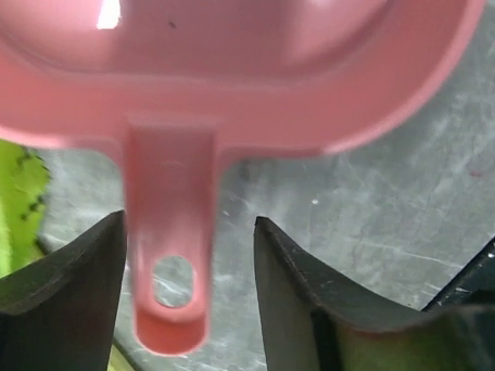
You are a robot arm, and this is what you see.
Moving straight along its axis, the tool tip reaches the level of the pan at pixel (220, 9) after 3.2 cm.
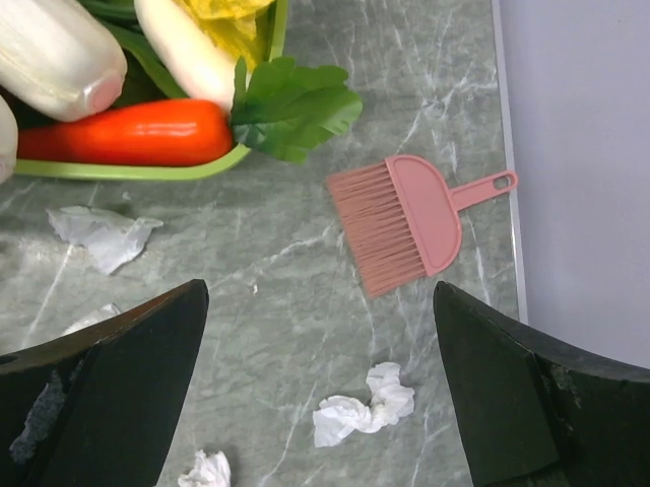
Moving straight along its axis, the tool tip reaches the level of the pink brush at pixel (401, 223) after 17.4 cm.
